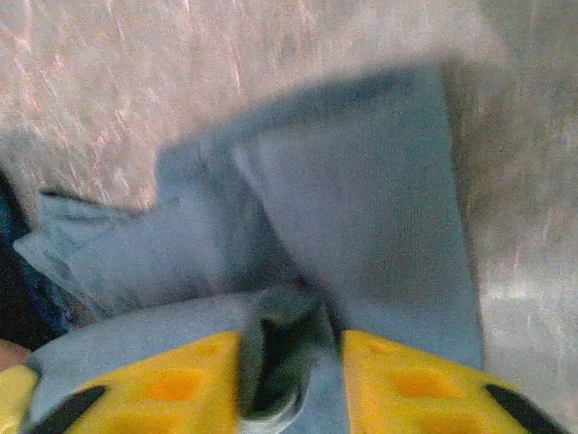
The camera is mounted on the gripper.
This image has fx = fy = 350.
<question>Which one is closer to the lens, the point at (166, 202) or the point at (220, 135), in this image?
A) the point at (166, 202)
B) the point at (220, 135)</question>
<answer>B</answer>
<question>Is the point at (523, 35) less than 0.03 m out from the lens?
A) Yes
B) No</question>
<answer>B</answer>
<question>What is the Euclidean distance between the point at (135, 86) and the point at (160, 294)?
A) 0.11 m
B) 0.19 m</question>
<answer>A</answer>
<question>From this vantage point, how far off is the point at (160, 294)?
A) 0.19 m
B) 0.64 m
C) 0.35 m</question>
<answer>A</answer>
